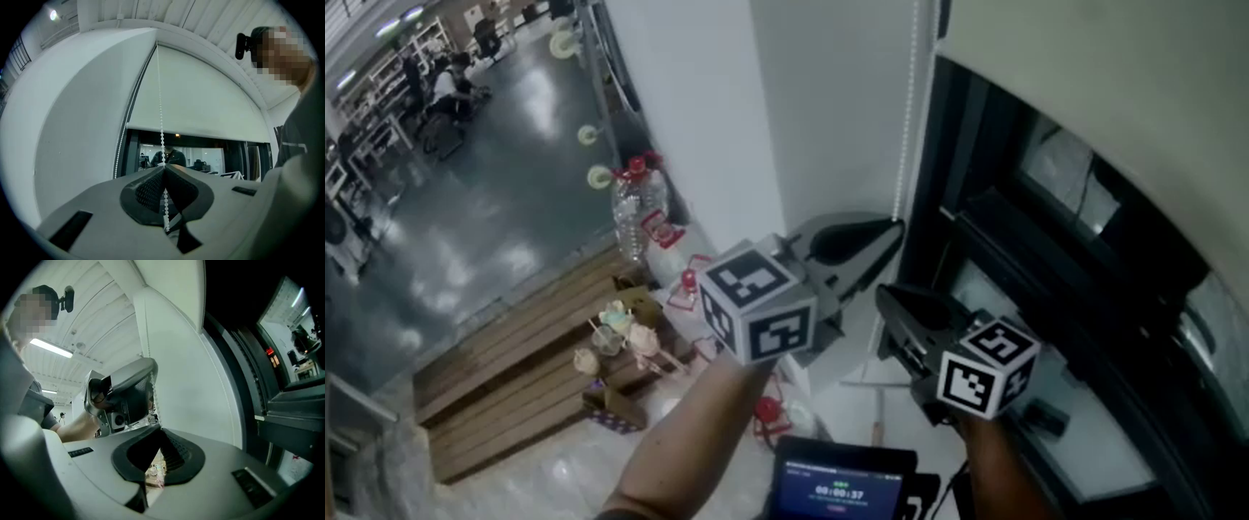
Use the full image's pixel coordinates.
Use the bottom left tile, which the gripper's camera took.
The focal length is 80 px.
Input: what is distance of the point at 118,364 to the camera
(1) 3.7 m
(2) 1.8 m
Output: 2
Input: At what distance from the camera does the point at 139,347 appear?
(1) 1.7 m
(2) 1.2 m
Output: 1
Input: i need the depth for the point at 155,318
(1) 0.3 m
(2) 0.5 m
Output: 1
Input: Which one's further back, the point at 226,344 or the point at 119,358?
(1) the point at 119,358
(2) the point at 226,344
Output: 1
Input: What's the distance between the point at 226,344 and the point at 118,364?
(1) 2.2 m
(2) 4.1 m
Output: 1
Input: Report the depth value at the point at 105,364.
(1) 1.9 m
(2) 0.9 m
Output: 1
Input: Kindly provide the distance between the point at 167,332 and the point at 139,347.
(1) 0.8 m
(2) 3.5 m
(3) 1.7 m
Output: 3
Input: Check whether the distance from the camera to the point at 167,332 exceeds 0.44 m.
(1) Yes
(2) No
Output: 2
